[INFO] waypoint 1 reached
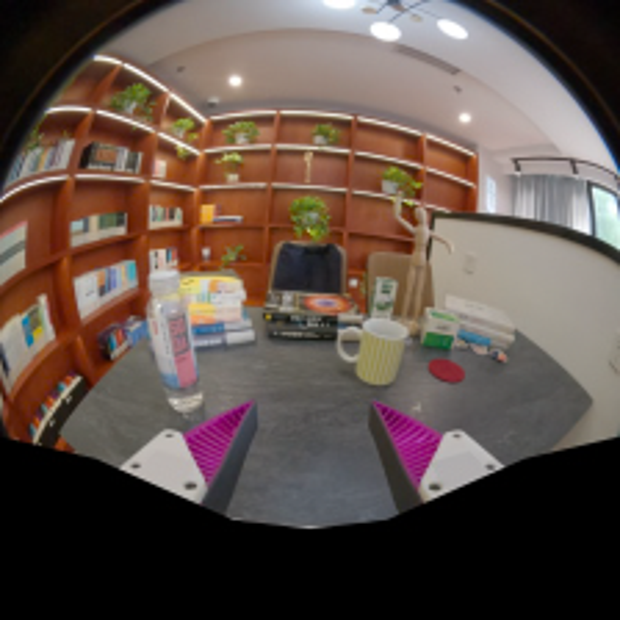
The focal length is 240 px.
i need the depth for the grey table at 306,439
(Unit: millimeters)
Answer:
285 mm
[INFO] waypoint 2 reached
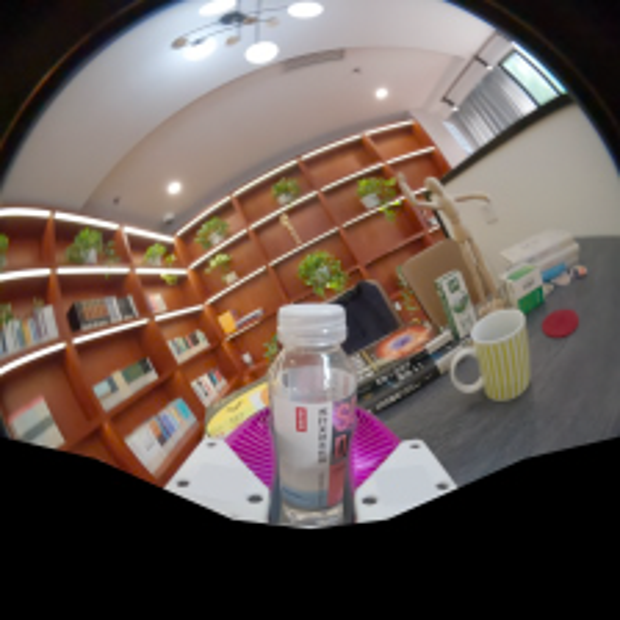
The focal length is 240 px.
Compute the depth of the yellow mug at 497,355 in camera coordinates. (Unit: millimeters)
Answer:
213 mm
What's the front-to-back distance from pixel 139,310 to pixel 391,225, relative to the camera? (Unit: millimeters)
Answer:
728 mm
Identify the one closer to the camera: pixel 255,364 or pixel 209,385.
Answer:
Pixel 209,385
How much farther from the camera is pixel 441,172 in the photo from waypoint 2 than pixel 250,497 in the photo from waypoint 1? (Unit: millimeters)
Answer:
2002 mm
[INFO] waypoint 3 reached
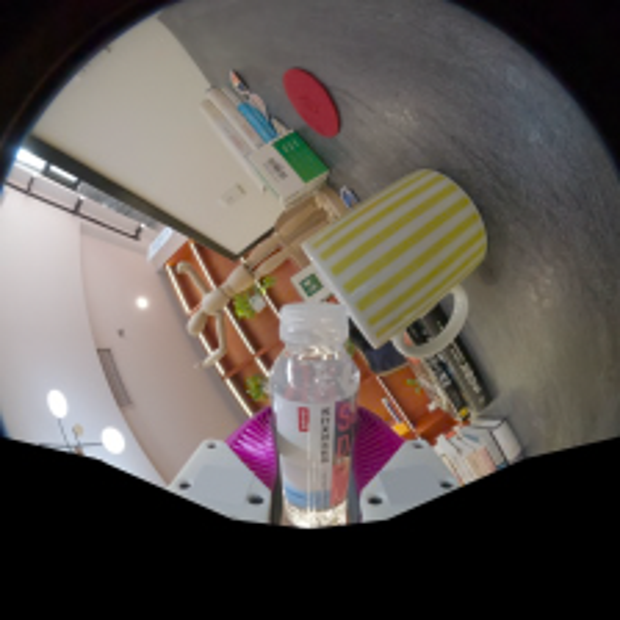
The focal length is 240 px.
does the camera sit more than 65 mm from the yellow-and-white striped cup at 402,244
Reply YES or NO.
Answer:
YES
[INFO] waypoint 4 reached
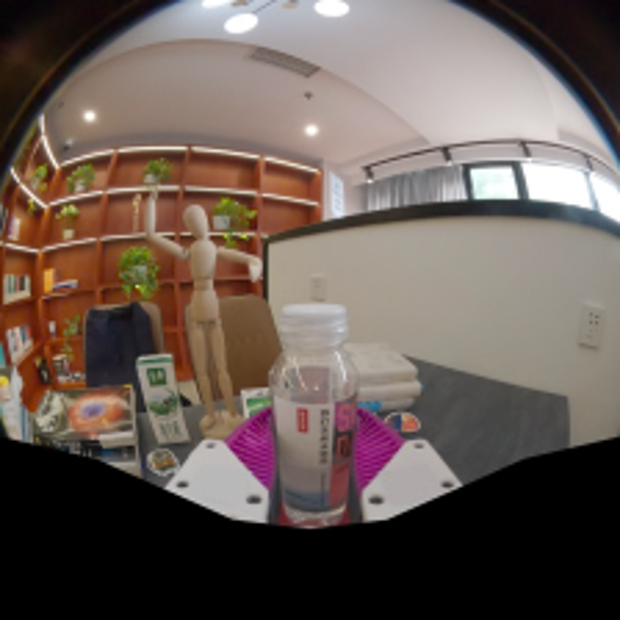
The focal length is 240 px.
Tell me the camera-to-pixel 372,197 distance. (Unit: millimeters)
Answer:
2797 mm
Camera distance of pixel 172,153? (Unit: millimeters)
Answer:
1670 mm
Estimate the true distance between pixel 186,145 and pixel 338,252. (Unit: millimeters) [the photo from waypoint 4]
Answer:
2001 mm
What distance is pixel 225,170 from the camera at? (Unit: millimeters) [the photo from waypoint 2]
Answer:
1996 mm
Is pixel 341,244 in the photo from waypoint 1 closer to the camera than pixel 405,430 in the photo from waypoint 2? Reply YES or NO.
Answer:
NO
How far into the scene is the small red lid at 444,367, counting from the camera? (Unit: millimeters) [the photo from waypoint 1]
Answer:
462 mm
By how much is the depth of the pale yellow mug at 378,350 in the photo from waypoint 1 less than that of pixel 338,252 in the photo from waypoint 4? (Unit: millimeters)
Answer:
483 mm
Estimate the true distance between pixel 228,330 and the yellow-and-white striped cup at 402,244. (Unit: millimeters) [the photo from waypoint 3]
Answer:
2649 mm
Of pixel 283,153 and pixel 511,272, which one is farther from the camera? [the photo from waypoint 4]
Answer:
Pixel 283,153
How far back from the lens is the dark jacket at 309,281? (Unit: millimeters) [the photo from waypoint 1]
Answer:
1187 mm
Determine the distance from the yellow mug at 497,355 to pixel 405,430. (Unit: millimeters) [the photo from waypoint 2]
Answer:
168 mm
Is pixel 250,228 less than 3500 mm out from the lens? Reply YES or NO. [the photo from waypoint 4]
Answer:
YES
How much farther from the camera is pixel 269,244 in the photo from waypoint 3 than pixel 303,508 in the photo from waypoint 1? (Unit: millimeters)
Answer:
182 mm
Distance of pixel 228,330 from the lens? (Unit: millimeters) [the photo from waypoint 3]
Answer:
2563 mm
